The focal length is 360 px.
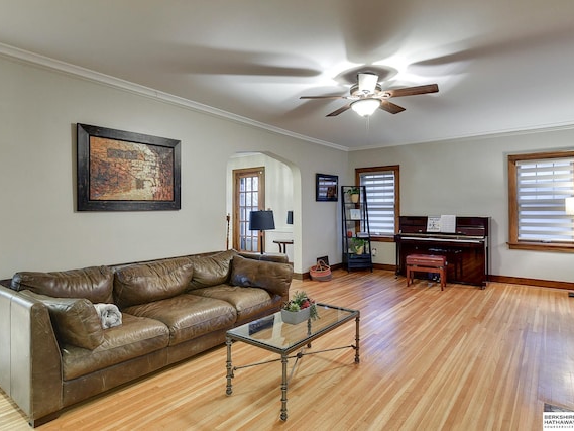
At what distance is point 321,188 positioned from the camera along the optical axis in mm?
6799

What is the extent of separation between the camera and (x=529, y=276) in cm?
574

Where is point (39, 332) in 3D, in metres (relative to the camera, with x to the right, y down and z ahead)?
(-1.46, 0.69, 2.15)

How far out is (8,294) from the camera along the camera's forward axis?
2402mm

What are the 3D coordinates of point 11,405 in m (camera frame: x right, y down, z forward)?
(-1.80, 1.24, 2.39)

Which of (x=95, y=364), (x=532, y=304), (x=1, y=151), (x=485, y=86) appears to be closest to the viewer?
(x=95, y=364)

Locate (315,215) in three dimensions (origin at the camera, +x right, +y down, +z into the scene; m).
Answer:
(0.53, 0.00, 6.69)

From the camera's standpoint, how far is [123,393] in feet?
8.38

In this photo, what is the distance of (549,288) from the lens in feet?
18.2

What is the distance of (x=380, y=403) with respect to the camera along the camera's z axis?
93.9 inches

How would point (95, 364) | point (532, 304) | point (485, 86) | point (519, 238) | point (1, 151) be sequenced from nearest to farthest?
point (95, 364) < point (1, 151) < point (485, 86) < point (532, 304) < point (519, 238)

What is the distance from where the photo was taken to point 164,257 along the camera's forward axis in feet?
13.2

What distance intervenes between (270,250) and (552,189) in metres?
5.30

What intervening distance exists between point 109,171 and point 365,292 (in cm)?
384

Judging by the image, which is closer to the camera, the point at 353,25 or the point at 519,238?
the point at 353,25

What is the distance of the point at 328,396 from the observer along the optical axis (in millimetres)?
2474

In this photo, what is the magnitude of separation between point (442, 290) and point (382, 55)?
12.8 feet

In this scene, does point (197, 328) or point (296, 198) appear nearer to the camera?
point (197, 328)

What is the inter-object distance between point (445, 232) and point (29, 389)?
19.4 ft

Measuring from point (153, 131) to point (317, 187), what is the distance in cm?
345

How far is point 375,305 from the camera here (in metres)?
4.72

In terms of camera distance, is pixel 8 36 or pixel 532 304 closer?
pixel 8 36

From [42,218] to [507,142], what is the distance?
646 centimetres
